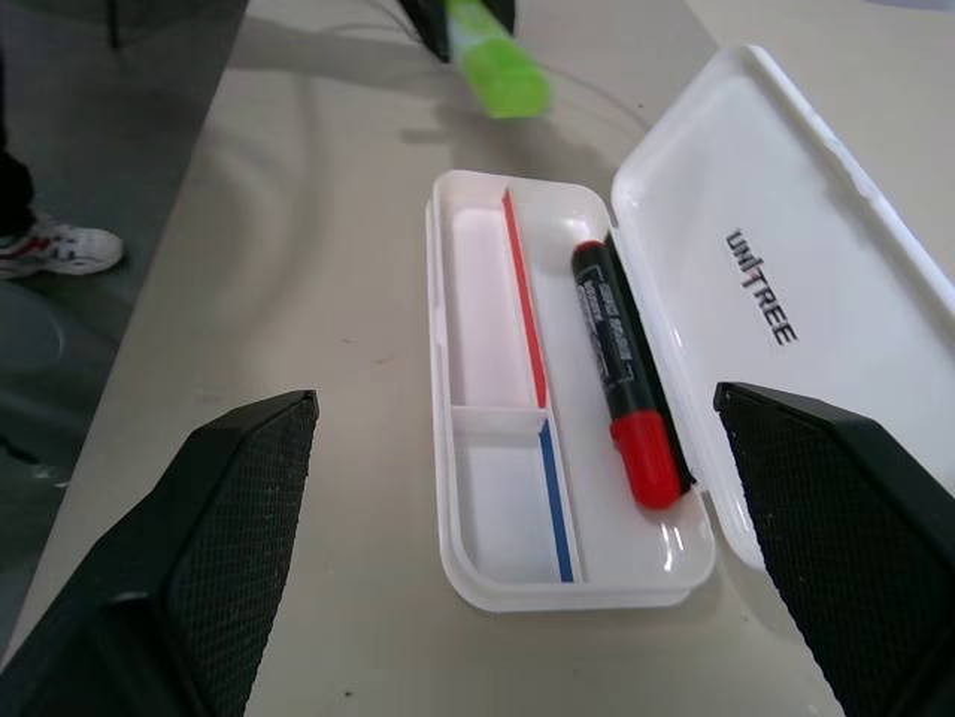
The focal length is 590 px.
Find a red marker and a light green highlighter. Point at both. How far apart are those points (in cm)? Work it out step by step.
Red marker: pixel (637, 429), depth ≈ 21.4 cm
Light green highlighter: pixel (512, 88), depth ≈ 21.7 cm
Difference in the image plane ≈ 13.4 cm
Depth difference = 21.7 - 21.4 = 0.3 cm
Straight-line distance = sqrt(difference in the image plane^2 + depth difference^2) = sqrt(13.4^2 + 0.3^2) = 13.4 cm
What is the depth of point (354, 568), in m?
0.18
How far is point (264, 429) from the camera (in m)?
0.08
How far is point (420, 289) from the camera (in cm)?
26.1
